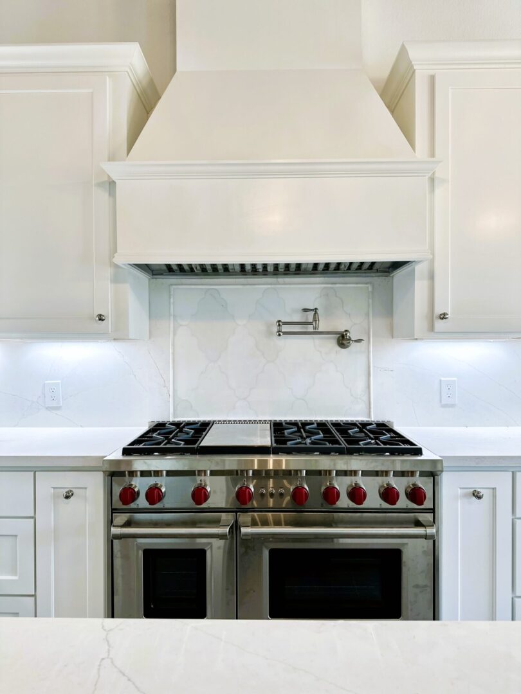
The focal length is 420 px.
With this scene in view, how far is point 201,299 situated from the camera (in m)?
2.12

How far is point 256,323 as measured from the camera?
2.12m

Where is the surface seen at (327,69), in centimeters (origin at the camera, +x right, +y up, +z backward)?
(28, 116, -175)

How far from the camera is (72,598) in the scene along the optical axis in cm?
153

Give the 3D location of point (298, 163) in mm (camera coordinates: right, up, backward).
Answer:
(143, 696, -1591)

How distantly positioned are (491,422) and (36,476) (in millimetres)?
2066

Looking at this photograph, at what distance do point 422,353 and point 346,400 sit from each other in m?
0.45

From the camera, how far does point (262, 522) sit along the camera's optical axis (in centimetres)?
150

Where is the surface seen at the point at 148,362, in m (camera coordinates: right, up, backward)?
(-0.57, -0.08, -2.13)

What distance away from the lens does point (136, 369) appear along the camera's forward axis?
2.13 metres

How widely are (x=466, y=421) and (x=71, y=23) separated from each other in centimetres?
285

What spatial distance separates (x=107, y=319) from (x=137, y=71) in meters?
1.05

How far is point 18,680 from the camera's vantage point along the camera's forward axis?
0.44 metres

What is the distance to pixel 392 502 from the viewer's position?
1.48 metres

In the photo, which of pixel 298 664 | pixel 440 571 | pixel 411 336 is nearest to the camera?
pixel 298 664

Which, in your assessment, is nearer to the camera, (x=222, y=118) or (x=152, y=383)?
(x=222, y=118)

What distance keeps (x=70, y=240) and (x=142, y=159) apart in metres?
0.44

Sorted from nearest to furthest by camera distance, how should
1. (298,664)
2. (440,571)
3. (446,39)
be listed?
1. (298,664)
2. (440,571)
3. (446,39)

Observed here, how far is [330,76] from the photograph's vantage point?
1736 millimetres

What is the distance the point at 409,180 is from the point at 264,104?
2.17ft

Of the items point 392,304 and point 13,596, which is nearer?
point 13,596

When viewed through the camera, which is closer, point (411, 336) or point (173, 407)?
point (411, 336)

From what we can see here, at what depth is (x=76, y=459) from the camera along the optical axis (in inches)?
60.7
